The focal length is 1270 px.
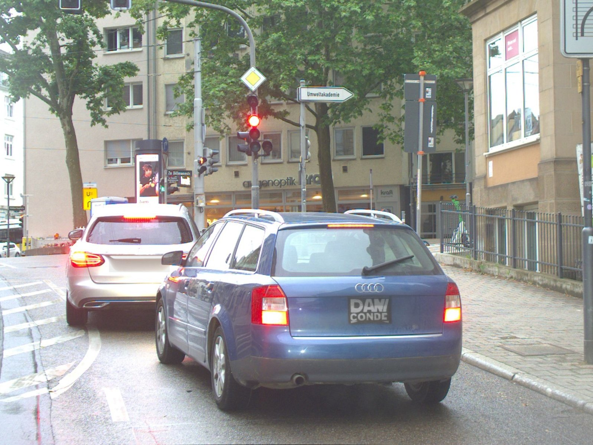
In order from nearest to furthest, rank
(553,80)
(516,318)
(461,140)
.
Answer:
(516,318)
(553,80)
(461,140)

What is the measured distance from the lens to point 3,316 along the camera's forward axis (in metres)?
16.7

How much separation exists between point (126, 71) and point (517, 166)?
36146 mm

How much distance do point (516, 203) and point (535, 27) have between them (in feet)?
10.3

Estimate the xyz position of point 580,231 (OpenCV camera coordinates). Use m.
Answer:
(4.60, 0.15, 20.70)

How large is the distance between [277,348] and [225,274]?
1331 millimetres

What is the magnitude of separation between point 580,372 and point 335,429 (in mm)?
3227

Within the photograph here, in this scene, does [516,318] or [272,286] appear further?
[516,318]

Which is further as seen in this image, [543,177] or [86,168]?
[86,168]

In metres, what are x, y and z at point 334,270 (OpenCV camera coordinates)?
(0.26, 0.32, 8.66)

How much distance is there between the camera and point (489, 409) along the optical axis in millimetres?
9508

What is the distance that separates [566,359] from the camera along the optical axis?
11.9 metres

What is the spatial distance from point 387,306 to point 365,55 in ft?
147

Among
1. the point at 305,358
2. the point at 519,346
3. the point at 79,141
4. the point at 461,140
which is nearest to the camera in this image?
the point at 305,358

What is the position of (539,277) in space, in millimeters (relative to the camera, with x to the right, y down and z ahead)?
(3806, 861, 19941)

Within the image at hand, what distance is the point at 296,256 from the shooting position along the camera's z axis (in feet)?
28.1

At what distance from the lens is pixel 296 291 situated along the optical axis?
28.0ft

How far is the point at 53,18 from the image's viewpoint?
5688 centimetres

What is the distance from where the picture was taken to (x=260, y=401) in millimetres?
8519

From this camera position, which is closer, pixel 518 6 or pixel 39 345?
pixel 39 345

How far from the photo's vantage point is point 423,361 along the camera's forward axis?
860 cm

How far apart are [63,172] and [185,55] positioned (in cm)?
943

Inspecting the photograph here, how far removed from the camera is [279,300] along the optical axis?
8.57 meters
